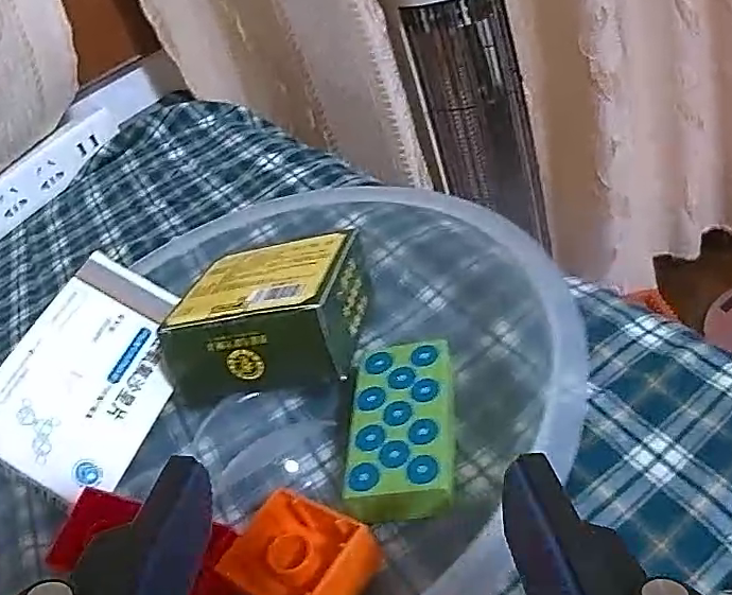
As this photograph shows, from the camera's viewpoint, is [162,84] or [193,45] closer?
[193,45]

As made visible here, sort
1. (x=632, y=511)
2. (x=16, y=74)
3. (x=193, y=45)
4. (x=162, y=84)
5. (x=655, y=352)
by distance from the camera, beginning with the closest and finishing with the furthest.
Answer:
(x=632, y=511) → (x=655, y=352) → (x=16, y=74) → (x=193, y=45) → (x=162, y=84)

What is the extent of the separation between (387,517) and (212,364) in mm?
86

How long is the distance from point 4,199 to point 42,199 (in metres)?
0.036

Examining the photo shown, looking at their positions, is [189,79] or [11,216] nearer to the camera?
[11,216]

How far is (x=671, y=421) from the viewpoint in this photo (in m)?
0.177

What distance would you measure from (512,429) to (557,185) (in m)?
0.797

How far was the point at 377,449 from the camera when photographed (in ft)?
0.628

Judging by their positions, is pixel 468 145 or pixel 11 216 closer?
pixel 11 216

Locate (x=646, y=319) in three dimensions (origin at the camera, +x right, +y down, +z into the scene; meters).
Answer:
(0.098, 0.008, 0.215)

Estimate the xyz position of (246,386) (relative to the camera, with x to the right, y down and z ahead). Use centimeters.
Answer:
(-4.3, 3.2, 23.1)

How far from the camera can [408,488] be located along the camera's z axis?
0.581 feet

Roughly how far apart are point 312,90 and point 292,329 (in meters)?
0.444

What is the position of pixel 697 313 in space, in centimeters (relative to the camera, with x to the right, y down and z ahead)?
(63.0, 3.0, 113.5)

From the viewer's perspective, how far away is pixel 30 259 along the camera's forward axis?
1.441 feet

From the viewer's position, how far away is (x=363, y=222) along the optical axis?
0.918 feet

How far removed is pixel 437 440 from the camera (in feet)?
0.615

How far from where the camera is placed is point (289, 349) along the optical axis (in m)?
0.217

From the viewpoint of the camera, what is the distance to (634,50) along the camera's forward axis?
0.878 m

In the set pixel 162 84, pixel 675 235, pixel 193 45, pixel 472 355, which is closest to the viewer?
pixel 472 355

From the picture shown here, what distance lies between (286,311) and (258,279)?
0.103ft

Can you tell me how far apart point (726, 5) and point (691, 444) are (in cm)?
103.1

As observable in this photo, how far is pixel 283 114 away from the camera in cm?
65.5
